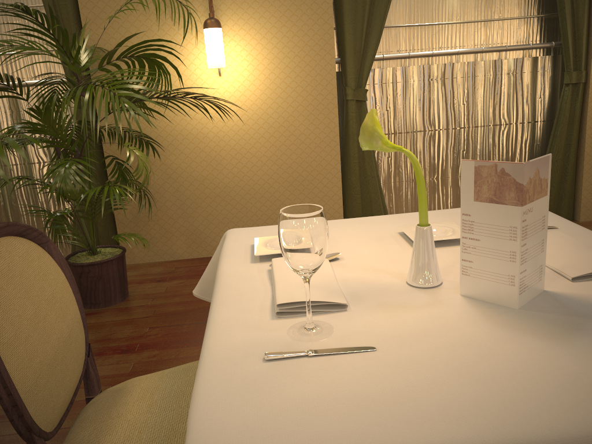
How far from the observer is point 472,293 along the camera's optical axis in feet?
3.32

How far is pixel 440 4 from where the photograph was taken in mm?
3704

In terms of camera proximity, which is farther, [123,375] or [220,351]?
[123,375]

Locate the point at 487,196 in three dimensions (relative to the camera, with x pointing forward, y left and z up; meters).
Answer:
(0.94, -0.35, 0.05)

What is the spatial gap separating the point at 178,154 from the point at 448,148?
2.02 m

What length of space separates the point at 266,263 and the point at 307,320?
1.32 ft

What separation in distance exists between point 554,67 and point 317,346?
149 inches

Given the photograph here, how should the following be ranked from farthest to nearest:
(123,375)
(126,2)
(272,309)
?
(126,2) > (123,375) > (272,309)

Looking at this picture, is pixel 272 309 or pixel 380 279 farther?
pixel 380 279

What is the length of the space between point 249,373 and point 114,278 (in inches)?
95.4

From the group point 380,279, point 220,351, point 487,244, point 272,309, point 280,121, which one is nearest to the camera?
point 220,351

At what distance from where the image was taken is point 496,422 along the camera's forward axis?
650mm

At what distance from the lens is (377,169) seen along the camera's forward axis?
381 centimetres

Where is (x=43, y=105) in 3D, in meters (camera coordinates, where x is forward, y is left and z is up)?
(2.64, 1.30, 0.60)

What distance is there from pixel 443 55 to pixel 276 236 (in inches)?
112

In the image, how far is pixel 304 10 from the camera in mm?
3423

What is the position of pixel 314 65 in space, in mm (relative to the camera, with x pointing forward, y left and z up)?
(3518, -125, 1073)

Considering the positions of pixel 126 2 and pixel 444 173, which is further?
pixel 444 173

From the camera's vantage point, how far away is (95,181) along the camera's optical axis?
11.9ft

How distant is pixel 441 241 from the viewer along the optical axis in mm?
1369

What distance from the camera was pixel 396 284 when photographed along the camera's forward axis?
3.64ft

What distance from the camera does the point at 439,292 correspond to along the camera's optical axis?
3.45ft

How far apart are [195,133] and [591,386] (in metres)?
3.18
